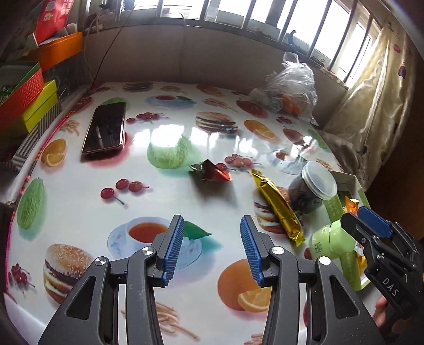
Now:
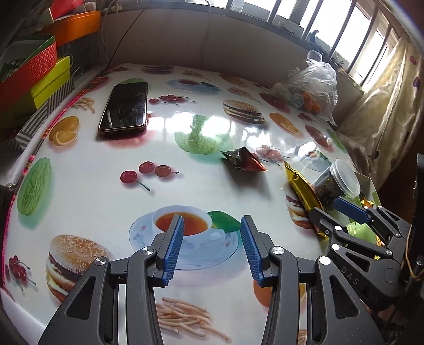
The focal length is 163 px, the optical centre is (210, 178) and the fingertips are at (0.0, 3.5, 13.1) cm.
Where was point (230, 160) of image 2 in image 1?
[196, 172]
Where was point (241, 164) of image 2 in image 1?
[205, 176]
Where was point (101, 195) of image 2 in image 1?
[85, 210]
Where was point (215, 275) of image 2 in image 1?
[180, 278]
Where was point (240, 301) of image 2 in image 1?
[205, 302]
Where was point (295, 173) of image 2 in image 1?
[262, 180]
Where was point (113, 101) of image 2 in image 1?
[94, 123]
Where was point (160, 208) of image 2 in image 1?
[133, 219]
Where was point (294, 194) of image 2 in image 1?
[263, 200]
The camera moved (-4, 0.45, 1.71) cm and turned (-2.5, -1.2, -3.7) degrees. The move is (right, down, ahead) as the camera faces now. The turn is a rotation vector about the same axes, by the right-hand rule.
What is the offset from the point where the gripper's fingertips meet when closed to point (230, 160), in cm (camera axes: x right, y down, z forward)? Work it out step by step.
Match in image 1: (196, 172)
Lens distortion: small
Corrected for the turn = (196, 172) rotated by (2.5, 1.2, 3.7) degrees = (200, 164)
Shift in x = 200 − 230 = -30 px
Pixels from centre = 200 − 210 = -10 px
Depth = (focal length × move right − pixels from centre × move ahead) / shift = (163 × (-4) − (-10) × 1.71) / (-30) = (-652 − (-17.1)) / (-30) = -634.9 / (-30) = 21.2 cm
Right of the camera = (x − centre x) × depth / focal length = (230 − 210) × 21.2 / 163 = 2.6 cm
Down from the camera = (y − centre y) × depth / focal length = (160 − 178) × 21.2 / 163 = -2.3 cm
From the fingertips = (right, down, depth) − fingertips = (2.6, -2.3, 21.2) − (0.0, 3.5, 13.1) = (2.6, -5.8, 8.1) cm
Between the fingers? no
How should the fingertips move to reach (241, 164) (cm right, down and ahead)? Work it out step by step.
Match in image 1: (205, 176)
Lens distortion: small
Corrected for the turn = (205, 176) rotated by (2.5, 1.2, 3.7) degrees = (209, 169)
Shift in x = 209 − 241 = -32 px
Pixels from centre = 209 − 210 = -1 px
Depth = (focal length × move right − pixels from centre × move ahead) / shift = (163 × (-4) − (-1) × 1.71) / (-32) = (-652 − (-1.71)) / (-32) = -650.29 / (-32) = 20.3 cm
Right of the camera = (x − centre x) × depth / focal length = (241 − 210) × 20.3 / 163 = 3.9 cm
Down from the camera = (y − centre y) × depth / focal length = (164 − 178) × 20.3 / 163 = -1.7 cm
From the fingertips = (right, down, depth) − fingertips = (3.9, -1.7, 20.3) − (0.0, 3.5, 13.1) = (3.9, -5.2, 7.2) cm
Between the fingers? no
